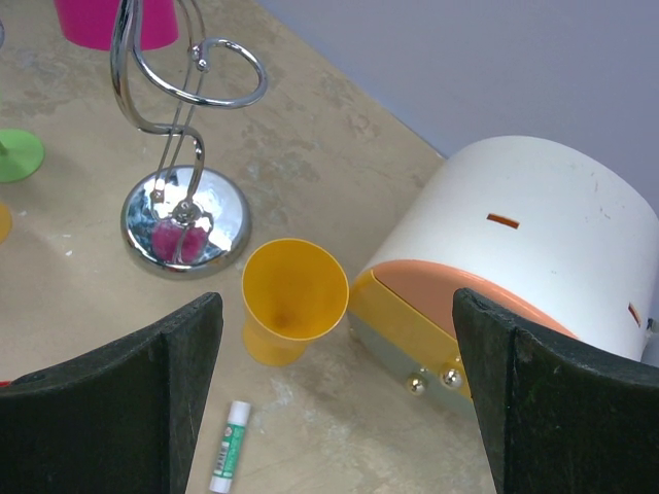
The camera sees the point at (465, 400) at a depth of 38.8 centimeters.
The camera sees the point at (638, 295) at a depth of 29.4 centimeters.
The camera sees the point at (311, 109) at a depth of 60.8 centimeters.
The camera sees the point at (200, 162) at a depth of 42.3 centimeters.
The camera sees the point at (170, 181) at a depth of 48.5 centimeters.
